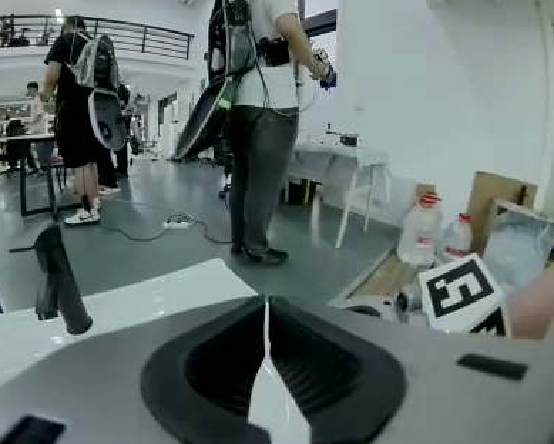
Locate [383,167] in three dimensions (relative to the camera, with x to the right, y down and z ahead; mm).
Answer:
(956, -467, 1772)

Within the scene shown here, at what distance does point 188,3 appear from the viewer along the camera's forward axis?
398.7cm

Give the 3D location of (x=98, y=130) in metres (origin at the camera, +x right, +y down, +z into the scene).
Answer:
(-1.191, -0.579, 1.085)

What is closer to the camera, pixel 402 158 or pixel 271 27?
pixel 271 27

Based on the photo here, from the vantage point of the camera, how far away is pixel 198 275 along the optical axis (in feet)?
1.47

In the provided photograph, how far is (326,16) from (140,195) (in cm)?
372.5

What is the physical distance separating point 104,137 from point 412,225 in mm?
2445

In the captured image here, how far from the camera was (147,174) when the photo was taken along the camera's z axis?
352.3 centimetres

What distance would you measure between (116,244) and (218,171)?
3.16 metres

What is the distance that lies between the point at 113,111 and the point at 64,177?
2.01 metres

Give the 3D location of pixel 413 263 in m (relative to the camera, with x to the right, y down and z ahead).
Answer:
(1.151, 0.380, 1.679)

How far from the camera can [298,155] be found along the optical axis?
6.848ft

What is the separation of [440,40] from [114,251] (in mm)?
3475

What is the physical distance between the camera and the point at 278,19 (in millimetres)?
704

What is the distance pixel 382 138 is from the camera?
225.7 cm

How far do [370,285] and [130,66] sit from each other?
662.5 centimetres

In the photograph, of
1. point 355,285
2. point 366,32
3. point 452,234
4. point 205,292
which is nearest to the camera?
point 205,292

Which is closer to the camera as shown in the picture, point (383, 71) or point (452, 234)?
point (452, 234)

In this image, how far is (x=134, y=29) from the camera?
11.648 ft

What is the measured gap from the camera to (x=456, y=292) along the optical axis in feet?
0.55

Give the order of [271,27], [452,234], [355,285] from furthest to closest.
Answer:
1. [452,234]
2. [355,285]
3. [271,27]

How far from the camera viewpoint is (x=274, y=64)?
33.45 inches

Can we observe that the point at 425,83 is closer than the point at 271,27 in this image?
No
